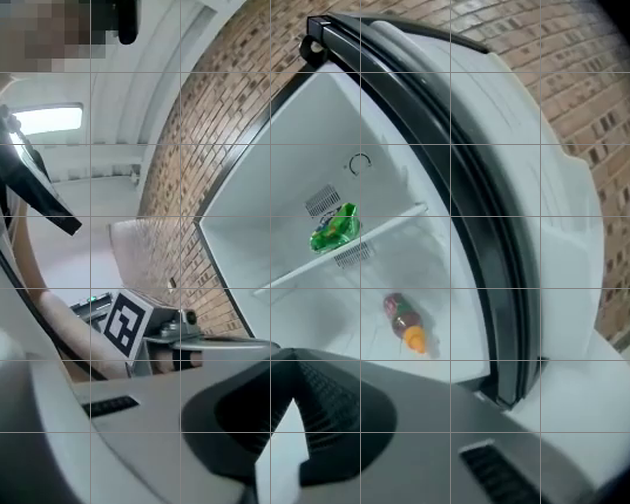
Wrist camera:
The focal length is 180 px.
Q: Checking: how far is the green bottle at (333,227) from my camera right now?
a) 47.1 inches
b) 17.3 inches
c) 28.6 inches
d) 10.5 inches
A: d) 10.5 inches
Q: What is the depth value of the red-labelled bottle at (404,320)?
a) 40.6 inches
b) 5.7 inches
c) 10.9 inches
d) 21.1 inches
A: c) 10.9 inches
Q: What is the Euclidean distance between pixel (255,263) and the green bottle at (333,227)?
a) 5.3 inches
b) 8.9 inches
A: b) 8.9 inches
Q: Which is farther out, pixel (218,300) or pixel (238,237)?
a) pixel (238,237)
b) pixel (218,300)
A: b) pixel (218,300)
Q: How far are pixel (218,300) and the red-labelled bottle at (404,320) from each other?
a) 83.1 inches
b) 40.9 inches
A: b) 40.9 inches
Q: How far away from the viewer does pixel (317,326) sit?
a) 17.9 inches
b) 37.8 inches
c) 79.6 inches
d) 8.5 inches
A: a) 17.9 inches
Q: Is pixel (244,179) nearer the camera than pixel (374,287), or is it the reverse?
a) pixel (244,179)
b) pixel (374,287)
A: a) pixel (244,179)
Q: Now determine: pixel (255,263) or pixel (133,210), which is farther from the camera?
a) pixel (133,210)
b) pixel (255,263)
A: a) pixel (133,210)
